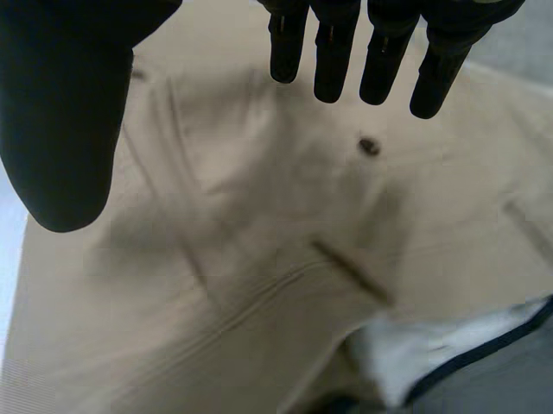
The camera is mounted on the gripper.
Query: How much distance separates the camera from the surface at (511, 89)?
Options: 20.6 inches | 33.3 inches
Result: 20.6 inches
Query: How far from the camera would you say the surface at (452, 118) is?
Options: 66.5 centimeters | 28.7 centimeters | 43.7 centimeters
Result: 43.7 centimeters
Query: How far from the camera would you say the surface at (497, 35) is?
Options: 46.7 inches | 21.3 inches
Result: 21.3 inches
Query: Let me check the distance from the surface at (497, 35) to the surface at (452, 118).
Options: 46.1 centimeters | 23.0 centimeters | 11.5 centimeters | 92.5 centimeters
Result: 23.0 centimeters
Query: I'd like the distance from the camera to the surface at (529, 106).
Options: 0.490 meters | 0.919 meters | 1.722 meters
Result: 0.490 meters
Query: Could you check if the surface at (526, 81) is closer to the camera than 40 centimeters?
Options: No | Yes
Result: No
